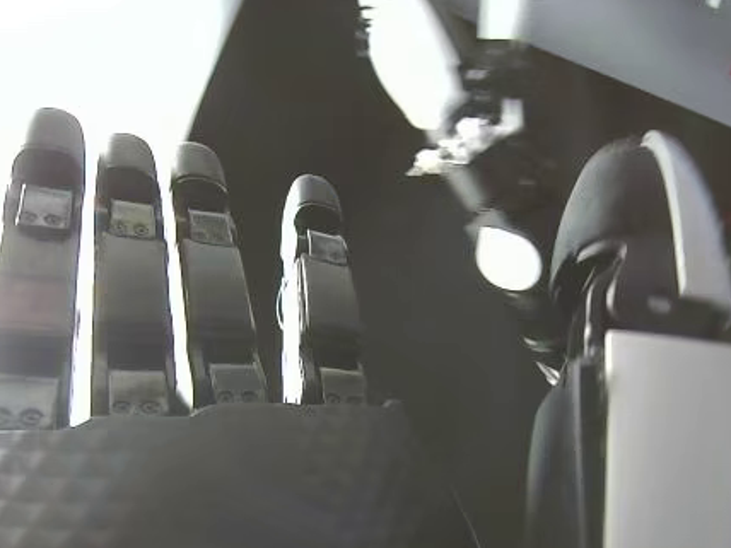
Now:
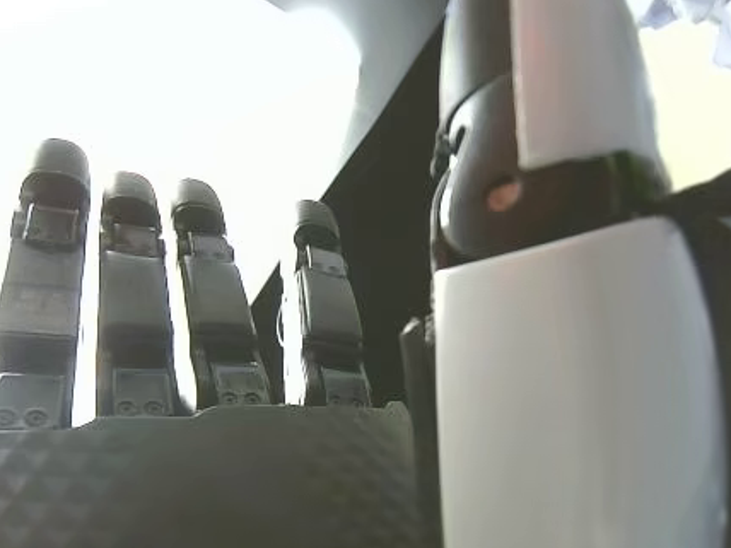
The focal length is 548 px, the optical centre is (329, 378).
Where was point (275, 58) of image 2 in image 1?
out of view
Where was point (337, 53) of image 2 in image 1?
out of view
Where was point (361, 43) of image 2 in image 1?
out of view
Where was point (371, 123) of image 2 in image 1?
out of view
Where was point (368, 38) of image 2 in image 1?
out of view
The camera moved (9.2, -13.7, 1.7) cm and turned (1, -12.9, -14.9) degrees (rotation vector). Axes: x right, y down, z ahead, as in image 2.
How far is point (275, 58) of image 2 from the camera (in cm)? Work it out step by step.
In image 1: out of view, so can't triangulate
Estimated depth: about 48.2 cm
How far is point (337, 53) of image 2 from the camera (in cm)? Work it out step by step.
In image 1: out of view, so can't triangulate
Estimated depth: about 49.6 cm
